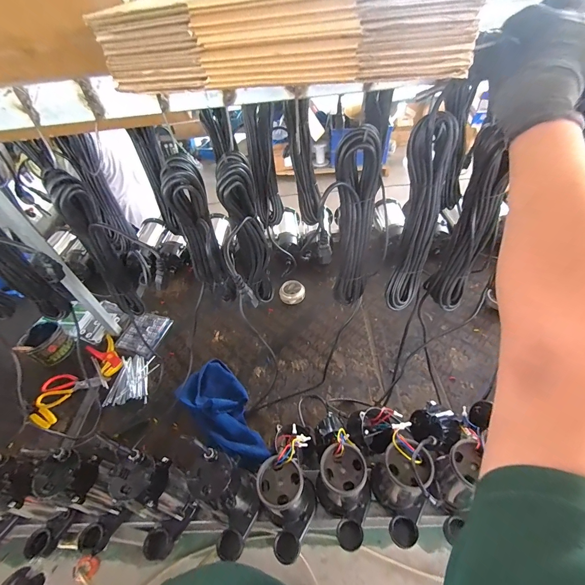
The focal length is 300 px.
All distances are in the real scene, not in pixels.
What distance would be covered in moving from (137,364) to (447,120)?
104.6 cm

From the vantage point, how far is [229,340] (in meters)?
1.062

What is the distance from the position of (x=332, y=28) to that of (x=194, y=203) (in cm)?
32.1

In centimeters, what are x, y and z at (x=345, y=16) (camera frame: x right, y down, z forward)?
(4.9, -25.4, 27.8)

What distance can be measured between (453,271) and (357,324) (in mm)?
503

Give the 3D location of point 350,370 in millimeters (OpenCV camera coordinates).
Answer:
(181, 245, 941)

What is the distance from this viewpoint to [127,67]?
1.104 ft

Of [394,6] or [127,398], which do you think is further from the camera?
[127,398]

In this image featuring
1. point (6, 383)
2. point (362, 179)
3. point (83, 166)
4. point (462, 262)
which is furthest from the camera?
point (6, 383)

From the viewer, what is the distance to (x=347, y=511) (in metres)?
0.658

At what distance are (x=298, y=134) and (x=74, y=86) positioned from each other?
0.481m

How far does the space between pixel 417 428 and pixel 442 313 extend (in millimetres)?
482

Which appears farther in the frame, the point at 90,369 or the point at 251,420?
the point at 90,369

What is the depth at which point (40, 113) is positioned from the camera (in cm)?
45.6

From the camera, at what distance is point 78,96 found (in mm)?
437

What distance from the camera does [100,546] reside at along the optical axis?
66.2 centimetres

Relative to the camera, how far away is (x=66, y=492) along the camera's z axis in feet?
1.931

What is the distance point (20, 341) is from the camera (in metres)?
1.025

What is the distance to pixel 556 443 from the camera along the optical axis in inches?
7.91

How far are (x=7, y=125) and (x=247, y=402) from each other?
2.568 feet

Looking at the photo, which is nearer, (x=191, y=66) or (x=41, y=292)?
(x=191, y=66)

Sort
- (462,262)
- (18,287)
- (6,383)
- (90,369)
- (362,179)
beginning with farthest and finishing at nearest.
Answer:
(6,383) > (90,369) > (18,287) > (462,262) > (362,179)

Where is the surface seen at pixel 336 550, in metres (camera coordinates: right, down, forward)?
(0.180, 1.045, 1.222)
